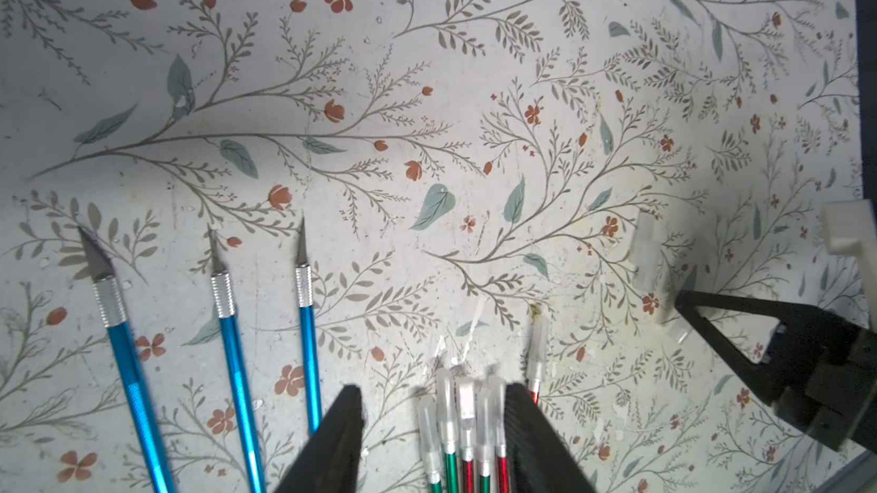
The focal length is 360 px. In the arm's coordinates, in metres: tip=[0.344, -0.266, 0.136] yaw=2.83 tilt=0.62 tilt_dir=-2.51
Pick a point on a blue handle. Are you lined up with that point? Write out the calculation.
Blue handle: pixel (153, 453)
Where the gripper would land if lowered straight down: (349, 298)
Gap right in the image ~ -0.090 m
Gap up in the image ~ -0.059 m
Image right, in the arm's axes = (cos(yaw), sin(yaw)) = (cos(2.83), sin(2.83)) = (-0.952, 0.307)
Image up, in the arm's axes = (-sin(yaw), cos(yaw)) = (-0.307, -0.952)
Move = gap right * image right + gap up * image up = -0.090 * (-0.952, 0.307) + (-0.059) * (-0.307, -0.952) = (0.104, 0.029) m
Goal = tip + move = (0.344, -0.266) + (0.104, 0.029) = (0.448, -0.237) m
Distance to move = sqrt(0.104**2 + 0.029**2) = 0.108 m
Lined up (within 0.02 m)? 0.108 >= 0.02, so no
